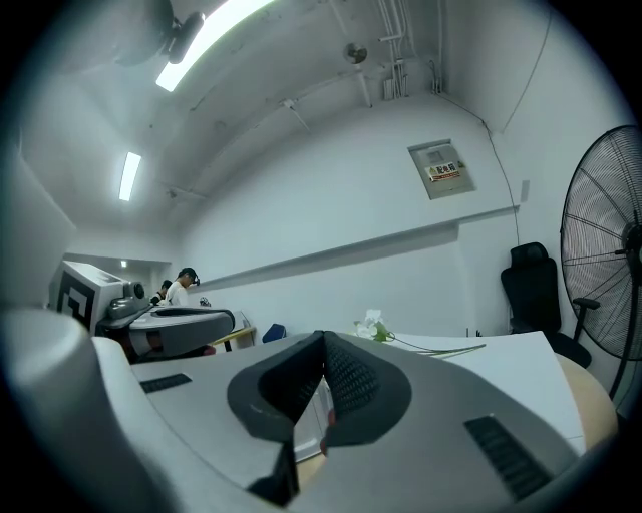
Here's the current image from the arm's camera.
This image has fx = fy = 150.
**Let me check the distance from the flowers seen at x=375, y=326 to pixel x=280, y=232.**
approx. 1.49 metres

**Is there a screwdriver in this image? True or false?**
false

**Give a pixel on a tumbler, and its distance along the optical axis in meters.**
tumbler not visible

